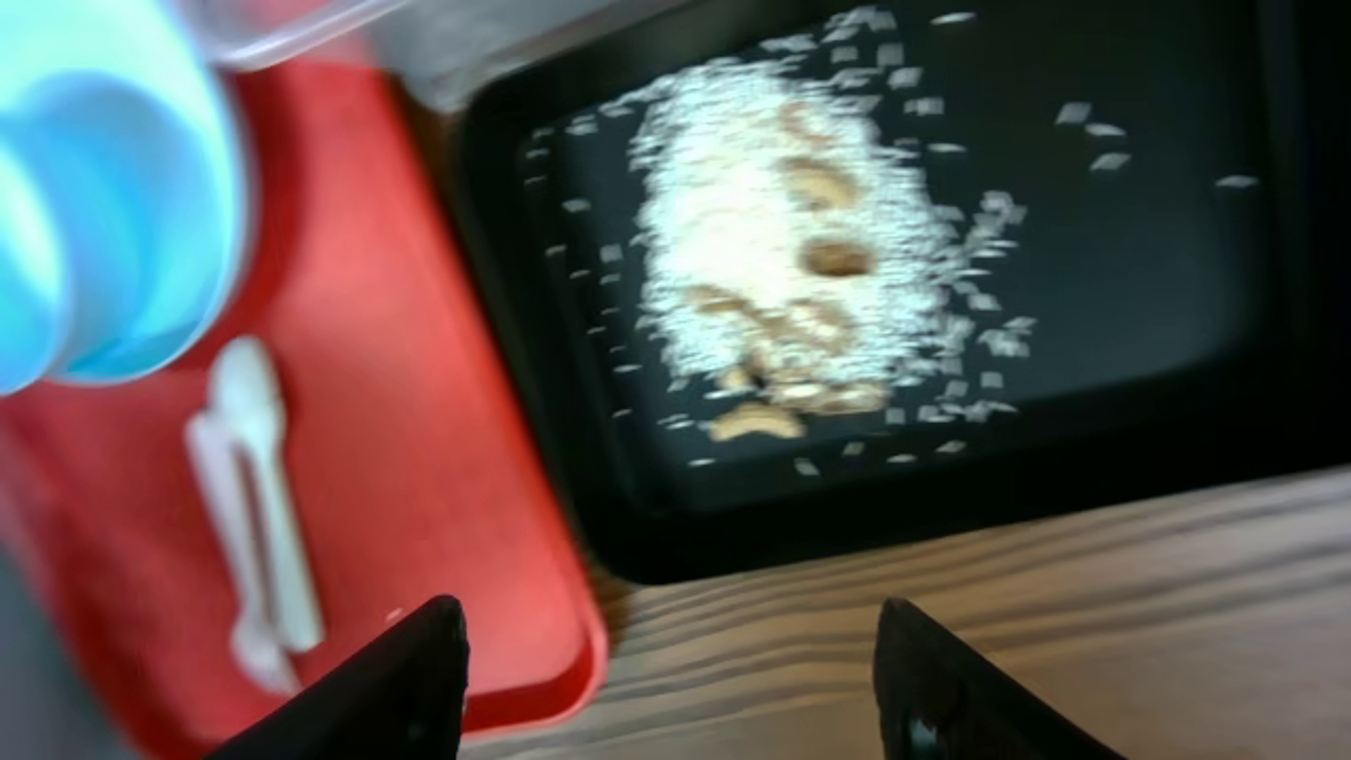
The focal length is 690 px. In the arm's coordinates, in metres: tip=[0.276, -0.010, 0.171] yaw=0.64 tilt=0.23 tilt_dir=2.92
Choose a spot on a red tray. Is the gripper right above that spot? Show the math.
Red tray: at (425, 497)
Where the gripper would land: (742, 357)
Offset right in the image: about -0.141 m
Offset up in the image: about -0.072 m
Image right, in the arm's axes = (cos(yaw), sin(yaw)) = (cos(0.64), sin(0.64)) = (0.802, 0.597)
Image up, in the arm's axes = (-sin(yaw), cos(yaw)) = (-0.597, 0.802)
Move = offset right * image right + offset up * image up = -0.141 * (0.802, 0.597) + (-0.072) * (-0.597, 0.802) = (-0.070, -0.142) m
New position = tip + move = (0.276, -0.010) + (-0.070, -0.142) = (0.206, -0.152) m
Length of the move = sqrt((-0.070)^2 + (-0.142)^2) = 0.158 m
Lined up (within 0.02 m)? 0.158 >= 0.02, so no
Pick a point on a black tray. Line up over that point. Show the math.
Black tray: at (1174, 275)
Where the gripper would land: (742, 357)
Offset right in the image: about 0.144 m
Offset up in the image: about 0.033 m
Image right, in the arm's axes = (cos(yaw), sin(yaw)) = (cos(0.64), sin(0.64)) = (0.802, 0.597)
Image up, in the arm's axes = (-sin(yaw), cos(yaw)) = (-0.597, 0.802)
Move = offset right * image right + offset up * image up = 0.144 * (0.802, 0.597) + 0.033 * (-0.597, 0.802) = (0.096, 0.112) m
New position = tip + move = (0.276, -0.010) + (0.096, 0.112) = (0.372, 0.102) m
Length of the move = sqrt(0.096^2 + 0.112^2) = 0.148 m
Lined up already (within 0.02 m)? 0.148 >= 0.02, so no
